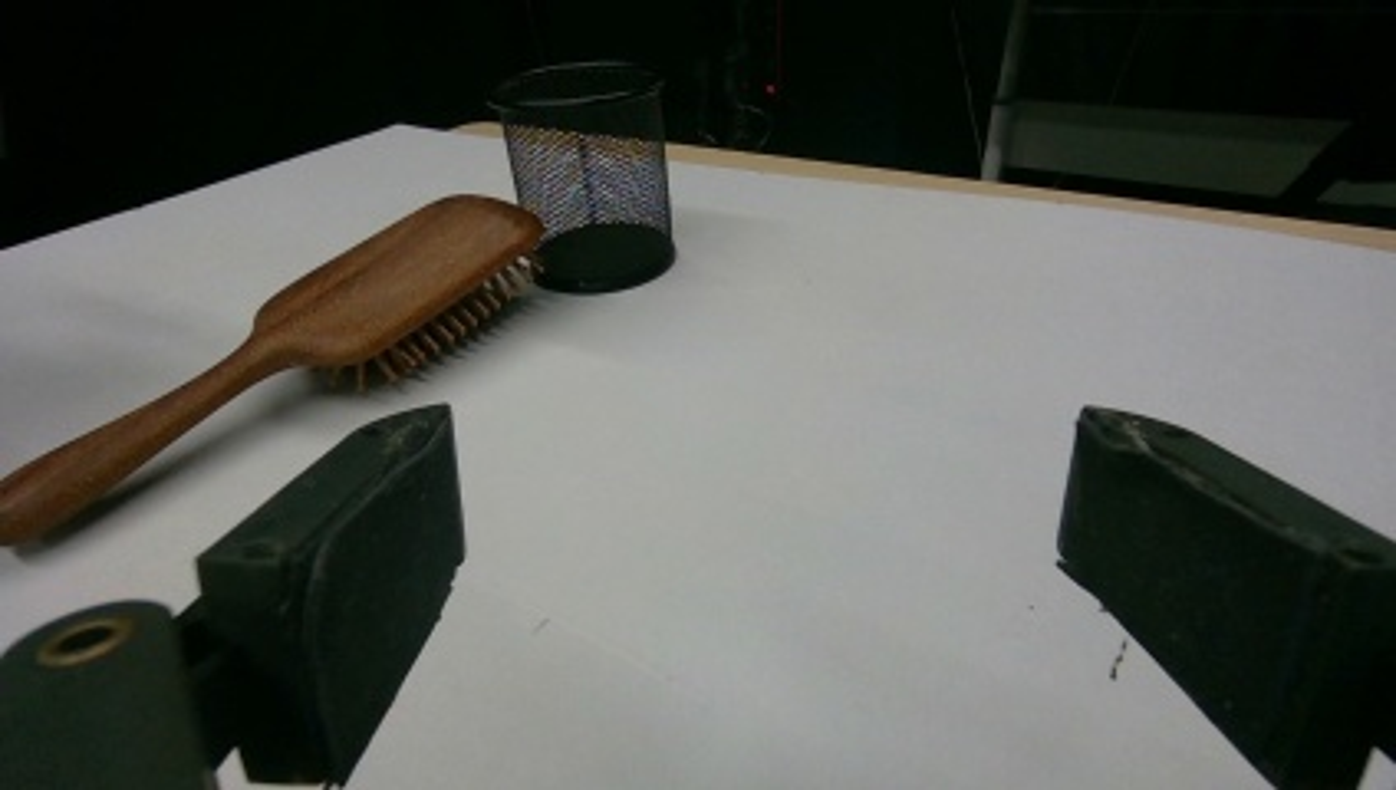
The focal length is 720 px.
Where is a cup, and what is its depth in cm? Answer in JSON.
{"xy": [577, 106], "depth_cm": 31.9}
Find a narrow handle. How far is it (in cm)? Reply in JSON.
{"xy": [70, 475], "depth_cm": 24.4}
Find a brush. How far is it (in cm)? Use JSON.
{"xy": [400, 301], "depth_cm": 30.1}
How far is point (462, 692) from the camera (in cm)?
19.1
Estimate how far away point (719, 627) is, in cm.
20.2
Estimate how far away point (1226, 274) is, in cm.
35.0
